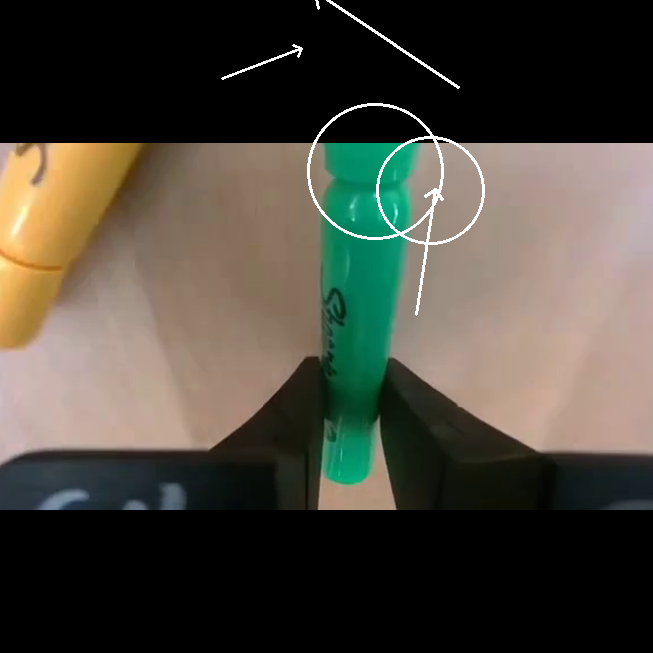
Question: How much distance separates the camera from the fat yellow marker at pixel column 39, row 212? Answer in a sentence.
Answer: It's about 7.7 centimetres away.

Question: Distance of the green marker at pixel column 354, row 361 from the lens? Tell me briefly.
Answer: About 8.6 centimetres.

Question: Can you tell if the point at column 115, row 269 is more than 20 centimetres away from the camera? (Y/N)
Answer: N

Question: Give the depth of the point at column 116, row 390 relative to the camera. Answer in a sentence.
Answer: It's about 12.6 centimetres away.

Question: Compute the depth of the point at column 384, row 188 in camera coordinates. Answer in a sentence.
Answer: The point at column 384, row 188 sits about 6.6 centimetres away.

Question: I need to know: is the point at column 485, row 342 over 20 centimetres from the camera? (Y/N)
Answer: N

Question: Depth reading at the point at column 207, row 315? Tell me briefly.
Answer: Approximately 11.7 centimetres.

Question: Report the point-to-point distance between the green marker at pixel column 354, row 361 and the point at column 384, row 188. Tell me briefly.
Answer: Approximately 3.8 centimetres.

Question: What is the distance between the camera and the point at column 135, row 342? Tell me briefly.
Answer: Looks like 11.8 centimetres.

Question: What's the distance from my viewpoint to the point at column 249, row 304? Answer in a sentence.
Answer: I'd say 11.7 centimetres.

